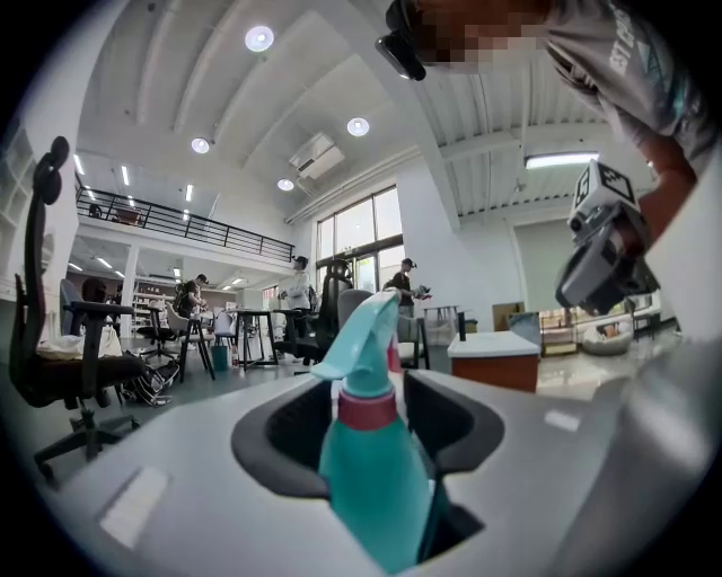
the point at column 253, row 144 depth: 3.74 meters
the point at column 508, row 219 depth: 2.64 meters
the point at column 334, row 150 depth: 3.72 meters
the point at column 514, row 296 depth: 2.55 meters
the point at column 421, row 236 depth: 3.63 meters
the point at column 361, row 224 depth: 4.94 meters
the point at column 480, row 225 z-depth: 2.95 meters
